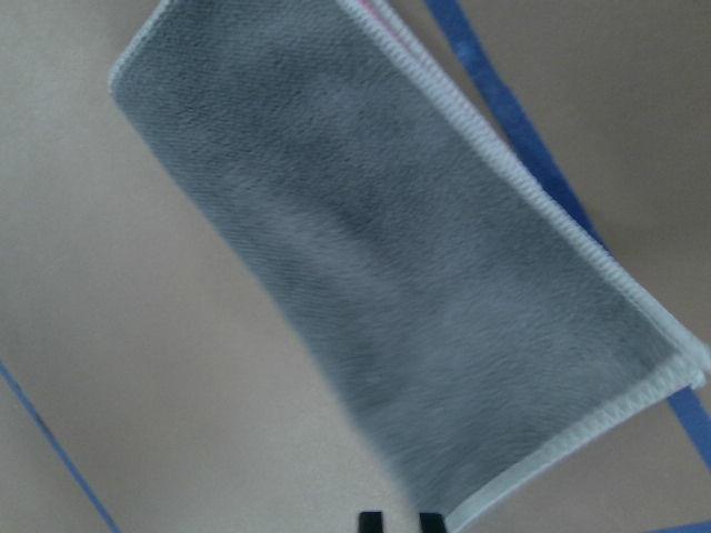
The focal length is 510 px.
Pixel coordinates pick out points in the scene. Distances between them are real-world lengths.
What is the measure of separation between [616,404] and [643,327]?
0.099 ft

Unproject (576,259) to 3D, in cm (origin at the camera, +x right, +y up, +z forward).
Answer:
(7.9, 0.2, 18.4)

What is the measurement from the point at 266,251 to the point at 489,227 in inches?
3.96

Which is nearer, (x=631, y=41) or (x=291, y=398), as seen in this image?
(x=631, y=41)

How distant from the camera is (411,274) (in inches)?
8.28

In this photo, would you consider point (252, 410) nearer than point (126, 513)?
Yes

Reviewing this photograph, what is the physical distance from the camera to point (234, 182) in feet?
0.751

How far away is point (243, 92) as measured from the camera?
8.40 inches

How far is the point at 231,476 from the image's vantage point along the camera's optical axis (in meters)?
0.303

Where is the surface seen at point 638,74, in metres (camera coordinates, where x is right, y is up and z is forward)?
(0.090, 0.061, 0.163)

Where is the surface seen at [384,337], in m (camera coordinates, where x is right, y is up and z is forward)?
(0.013, -0.031, 0.223)

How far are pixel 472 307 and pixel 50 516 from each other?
0.396 metres

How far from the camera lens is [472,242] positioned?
196mm

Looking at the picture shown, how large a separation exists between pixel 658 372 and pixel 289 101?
170mm

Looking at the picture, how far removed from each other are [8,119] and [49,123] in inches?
1.26

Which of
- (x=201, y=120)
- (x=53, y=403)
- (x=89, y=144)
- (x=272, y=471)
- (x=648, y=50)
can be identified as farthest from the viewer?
(x=53, y=403)

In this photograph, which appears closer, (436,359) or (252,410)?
(436,359)

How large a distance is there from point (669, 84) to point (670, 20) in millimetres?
19

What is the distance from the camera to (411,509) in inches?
9.41

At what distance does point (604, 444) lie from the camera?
0.204 metres

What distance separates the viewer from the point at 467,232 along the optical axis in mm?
196

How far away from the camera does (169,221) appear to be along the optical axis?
25.9 centimetres

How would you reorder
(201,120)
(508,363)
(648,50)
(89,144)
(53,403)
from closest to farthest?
(648,50)
(508,363)
(201,120)
(89,144)
(53,403)
